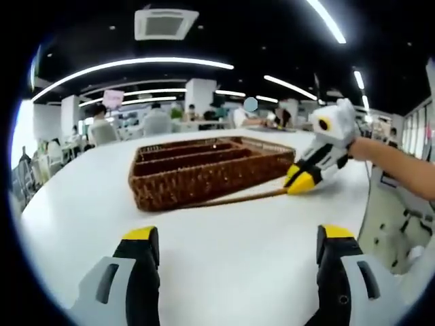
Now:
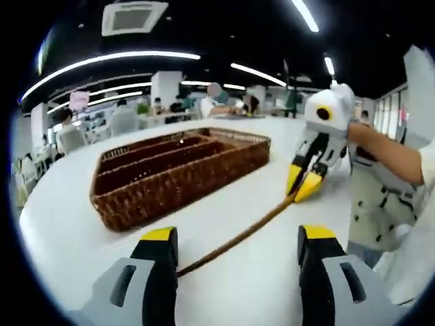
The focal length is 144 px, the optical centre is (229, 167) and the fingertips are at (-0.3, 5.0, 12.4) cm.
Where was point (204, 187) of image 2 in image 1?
[231, 185]
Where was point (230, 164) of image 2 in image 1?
[256, 168]
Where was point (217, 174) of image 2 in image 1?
[244, 176]
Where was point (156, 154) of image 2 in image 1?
[191, 153]
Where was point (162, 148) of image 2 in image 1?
[196, 149]
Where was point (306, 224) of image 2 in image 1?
[325, 224]
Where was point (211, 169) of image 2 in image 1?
[239, 171]
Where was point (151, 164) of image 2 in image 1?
[185, 161]
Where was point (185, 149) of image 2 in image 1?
[218, 152]
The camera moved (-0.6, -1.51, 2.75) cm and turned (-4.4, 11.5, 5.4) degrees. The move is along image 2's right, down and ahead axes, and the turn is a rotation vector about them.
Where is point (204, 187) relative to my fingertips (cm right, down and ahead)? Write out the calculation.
Same point in image 1: (231, 185)
Lens distortion: small
With the camera's turn undone = (231, 185) rotated by (4.4, -11.5, -5.4) degrees = (203, 175)
Disparity in y = 175 - 187 = -12 px
Pixels from centre = 175 - 167 = 8 px
Depth = (focal length * move down - pixels from centre * move ahead) / disparity = (144 * (-1.51) - 8 * 2.75) / (-12) = (-217.44 - 22) / (-12) = -239.44 / (-12) = 20.0 cm
Right of the camera: about -3.6 cm
Down from the camera: about 2.8 cm
From the fingertips = (right, down, depth) - fingertips = (-3.6, 2.8, 20.0) - (-0.3, 5.0, 12.4) = (-3.3, -2.2, 7.6) cm
Between the fingers? no
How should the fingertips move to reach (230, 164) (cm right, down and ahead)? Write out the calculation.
Same point in image 1: (256, 168)
Lens distortion: small
With the camera's turn undone = (256, 168) rotated by (4.4, -11.5, -5.4) degrees = (226, 156)
Disparity in y = 156 - 164 = -8 px, too small to triangulate
Depth by eye: about 23.1 cm
Right of the camera: about 0.0 cm
Down from the camera: about -0.5 cm
From the fingertips = (right, down, depth) - fingertips = (0.0, -0.5, 23.1) - (-0.3, 5.0, 12.4) = (0.3, -5.5, 10.7) cm
Between the fingers? no
